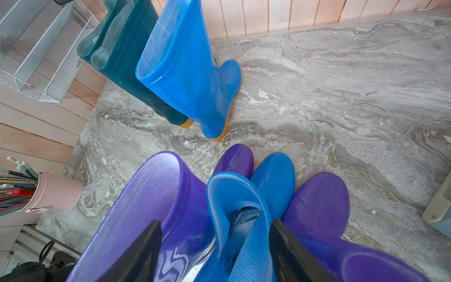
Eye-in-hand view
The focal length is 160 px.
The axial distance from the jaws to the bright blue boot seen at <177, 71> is 16.9 cm.
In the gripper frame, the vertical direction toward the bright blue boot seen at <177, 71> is up.
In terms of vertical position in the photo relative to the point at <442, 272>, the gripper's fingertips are further up.
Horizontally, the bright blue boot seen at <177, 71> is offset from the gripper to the left.
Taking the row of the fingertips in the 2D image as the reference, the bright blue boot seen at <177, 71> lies above it.
